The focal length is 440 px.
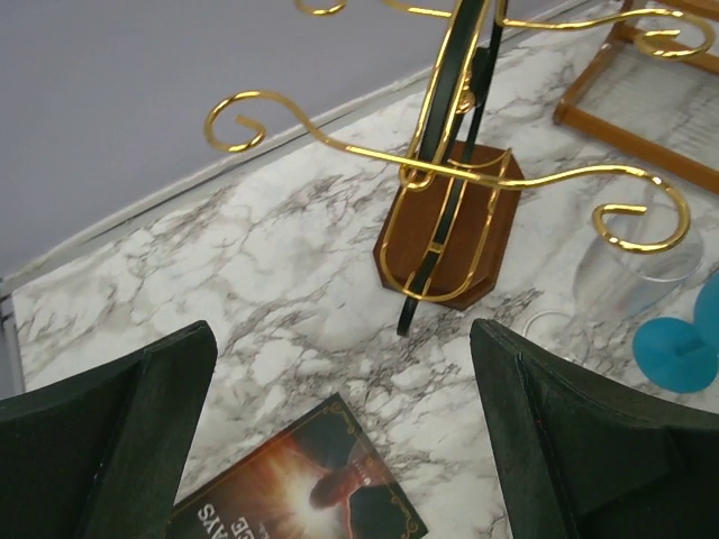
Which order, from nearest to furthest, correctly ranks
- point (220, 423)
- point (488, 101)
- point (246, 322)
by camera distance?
point (220, 423)
point (246, 322)
point (488, 101)

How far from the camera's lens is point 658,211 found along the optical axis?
0.265 metres

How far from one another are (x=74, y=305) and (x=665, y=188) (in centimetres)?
59.4

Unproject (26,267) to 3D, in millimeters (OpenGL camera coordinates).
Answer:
(-444, 10, -573)

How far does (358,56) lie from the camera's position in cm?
57.4

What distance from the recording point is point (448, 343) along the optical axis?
454mm

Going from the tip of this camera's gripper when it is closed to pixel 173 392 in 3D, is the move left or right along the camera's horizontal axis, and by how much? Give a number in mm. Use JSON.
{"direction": "left", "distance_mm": 43}

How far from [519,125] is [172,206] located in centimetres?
46.6

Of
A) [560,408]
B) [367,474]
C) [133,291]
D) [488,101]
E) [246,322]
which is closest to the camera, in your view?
[560,408]

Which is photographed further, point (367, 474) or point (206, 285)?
point (206, 285)

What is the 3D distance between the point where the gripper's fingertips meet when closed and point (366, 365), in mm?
314

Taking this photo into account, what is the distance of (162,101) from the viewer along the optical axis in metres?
0.498

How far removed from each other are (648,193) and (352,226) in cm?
34.3

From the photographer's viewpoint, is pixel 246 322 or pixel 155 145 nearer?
pixel 246 322

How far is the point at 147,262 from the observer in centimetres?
54.3

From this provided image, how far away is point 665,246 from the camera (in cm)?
18.5

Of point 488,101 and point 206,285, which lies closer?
point 206,285

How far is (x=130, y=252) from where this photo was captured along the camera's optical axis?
1.812ft

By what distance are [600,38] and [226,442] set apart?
70.8 cm

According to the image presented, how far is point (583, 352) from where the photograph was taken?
17.10 inches

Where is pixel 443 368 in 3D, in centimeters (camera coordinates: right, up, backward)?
(8.0, -9.4, -44.4)

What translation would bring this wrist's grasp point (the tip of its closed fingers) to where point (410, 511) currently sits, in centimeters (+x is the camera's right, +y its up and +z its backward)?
(4.9, -18.9, -23.6)

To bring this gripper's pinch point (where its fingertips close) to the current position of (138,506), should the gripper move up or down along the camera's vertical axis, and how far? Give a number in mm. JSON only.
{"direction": "down", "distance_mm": 34}

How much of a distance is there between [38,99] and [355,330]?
396 millimetres

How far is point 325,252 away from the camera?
0.518 m

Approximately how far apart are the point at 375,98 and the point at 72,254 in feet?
1.517

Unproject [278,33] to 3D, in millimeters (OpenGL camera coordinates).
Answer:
(-97, 276, -498)
